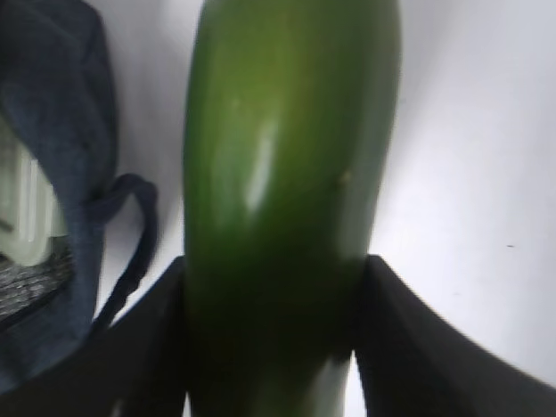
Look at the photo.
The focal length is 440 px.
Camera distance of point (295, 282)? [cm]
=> about 9.0 centimeters
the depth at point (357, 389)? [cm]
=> about 32.6 centimeters
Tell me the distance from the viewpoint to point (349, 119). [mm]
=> about 80 millimeters
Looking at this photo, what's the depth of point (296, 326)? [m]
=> about 0.094 meters
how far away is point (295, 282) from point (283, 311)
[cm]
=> about 0.7 centimeters
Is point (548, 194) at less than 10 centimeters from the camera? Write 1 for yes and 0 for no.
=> 0
